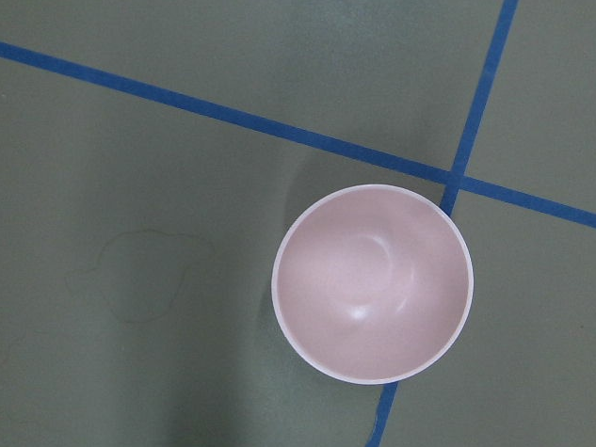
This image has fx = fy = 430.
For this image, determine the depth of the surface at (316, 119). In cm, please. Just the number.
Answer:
31
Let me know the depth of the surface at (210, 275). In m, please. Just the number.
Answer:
0.32
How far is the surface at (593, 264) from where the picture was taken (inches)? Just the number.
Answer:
13
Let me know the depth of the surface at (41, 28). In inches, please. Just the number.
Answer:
12
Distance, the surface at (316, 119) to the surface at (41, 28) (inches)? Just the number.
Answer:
8
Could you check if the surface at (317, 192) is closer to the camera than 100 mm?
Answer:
Nope
